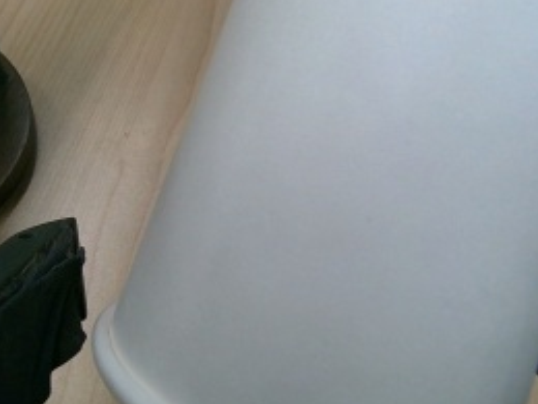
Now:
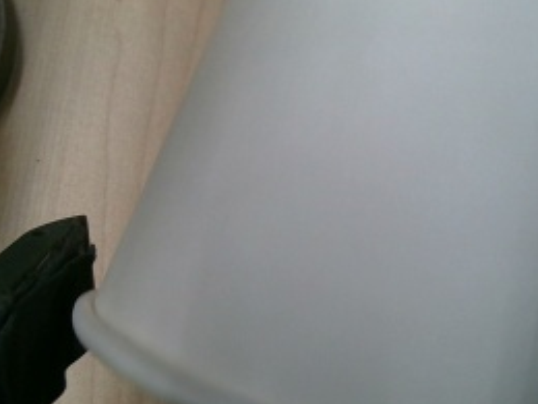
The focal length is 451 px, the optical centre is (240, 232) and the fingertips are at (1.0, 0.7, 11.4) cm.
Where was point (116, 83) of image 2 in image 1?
[113, 200]
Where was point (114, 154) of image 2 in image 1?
[101, 261]
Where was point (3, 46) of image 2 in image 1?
[20, 157]
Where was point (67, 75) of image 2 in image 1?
[70, 188]
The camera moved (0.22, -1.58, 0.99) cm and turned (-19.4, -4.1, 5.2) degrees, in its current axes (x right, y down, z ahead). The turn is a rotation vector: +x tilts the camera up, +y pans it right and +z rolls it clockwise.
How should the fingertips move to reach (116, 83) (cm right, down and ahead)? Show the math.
Same point in image 1: (113, 200)
Lens distortion: small
Without the rotation = (113, 200) rotated by (19.4, 4.1, -5.2) degrees = (129, 50)
Disparity in y = 50 − 83 = -33 px
Pixels from centre = 50 − 232 = -182 px
Depth = (focal length × move down − pixels from centre × move ahead) ÷ disparity = (451 × (-1.58) − (-182) × 0.99) ÷ (-33) = (-712.58 − (-180.18)) ÷ (-33) = -532.4 ÷ (-33) = 16.1 cm
Right of the camera = (x − centre x) × depth ÷ focal length = (116 − 240) × 16.1 ÷ 451 = -4.4 cm
Down from the camera = (y − centre y) × depth ÷ focal length = (83 − 232) × 16.1 ÷ 451 = -5.3 cm
From the fingertips = (right, down, depth) − fingertips = (-4.4, -5.3, 16.1) − (1.0, 0.7, 11.4) = (-5.4, -6.0, 4.7) cm
Between the fingers? no
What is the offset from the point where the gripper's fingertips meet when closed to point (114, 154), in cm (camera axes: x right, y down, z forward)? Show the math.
Same point in image 1: (101, 261)
Lens distortion: small
Without the rotation = (101, 261) rotated by (19.4, 4.1, -5.2) degrees = (128, 118)
Disparity in y = 118 − 154 = -36 px
Pixels from centre = 118 − 232 = -114 px
Depth = (focal length × move down − pixels from centre × move ahead) ÷ disparity = (451 × (-1.58) − (-114) × 0.99) ÷ (-36) = (-712.58 − (-112.86)) ÷ (-36) = -599.72 ÷ (-36) = 16.7 cm
Right of the camera = (x − centre x) × depth ÷ focal length = (114 − 240) × 16.7 ÷ 451 = -4.7 cm
Down from the camera = (y − centre y) × depth ÷ focal length = (154 − 232) × 16.7 ÷ 451 = -2.9 cm
From the fingertips = (right, down, depth) − fingertips = (-4.7, -2.9, 16.7) − (1.0, 0.7, 11.4) = (-5.7, -3.6, 5.3) cm
Between the fingers? no
